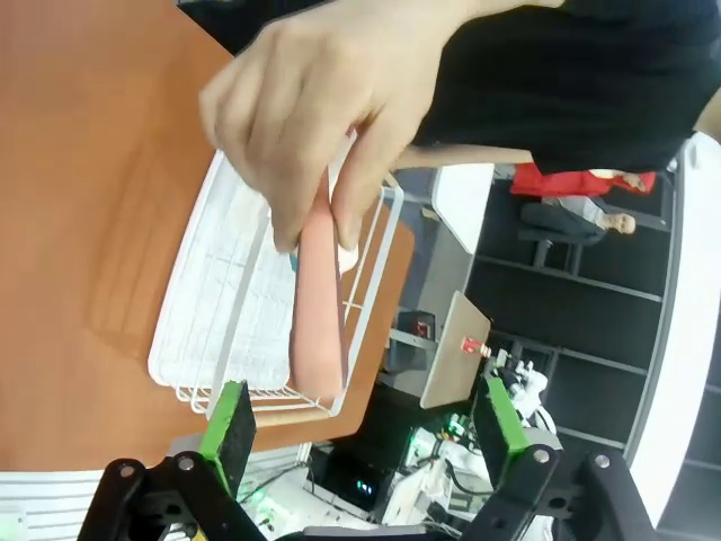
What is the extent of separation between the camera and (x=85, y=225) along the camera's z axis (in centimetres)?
37.8

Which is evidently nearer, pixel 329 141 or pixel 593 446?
pixel 329 141

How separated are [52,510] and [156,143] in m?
0.550

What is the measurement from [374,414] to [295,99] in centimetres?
204.7

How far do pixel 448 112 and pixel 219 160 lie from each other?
0.333 m

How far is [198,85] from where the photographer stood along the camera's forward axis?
462mm

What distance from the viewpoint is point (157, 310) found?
48.9cm

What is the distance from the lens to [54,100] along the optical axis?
0.307 meters

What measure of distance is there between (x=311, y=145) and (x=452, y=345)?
2.001 m

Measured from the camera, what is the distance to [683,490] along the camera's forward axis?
9.316ft

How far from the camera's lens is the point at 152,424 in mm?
504

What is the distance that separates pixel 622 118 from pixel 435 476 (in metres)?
2.434

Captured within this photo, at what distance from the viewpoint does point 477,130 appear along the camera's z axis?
1.843ft

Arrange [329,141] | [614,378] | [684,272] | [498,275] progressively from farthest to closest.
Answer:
[498,275], [614,378], [684,272], [329,141]

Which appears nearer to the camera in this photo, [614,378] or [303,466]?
[303,466]

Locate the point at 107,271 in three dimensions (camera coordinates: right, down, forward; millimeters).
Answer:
(-295, -7, 415)

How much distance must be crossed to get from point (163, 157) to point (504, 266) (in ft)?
15.814

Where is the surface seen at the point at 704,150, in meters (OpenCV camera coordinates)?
(4.052, -1.486, 3.406)

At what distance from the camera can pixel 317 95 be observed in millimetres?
178

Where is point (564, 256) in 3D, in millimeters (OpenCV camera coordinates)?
(2431, -242, 4446)

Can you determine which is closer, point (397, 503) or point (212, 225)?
point (212, 225)

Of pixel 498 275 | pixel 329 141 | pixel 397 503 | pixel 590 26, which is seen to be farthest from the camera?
pixel 498 275

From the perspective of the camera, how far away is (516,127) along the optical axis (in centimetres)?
52.5
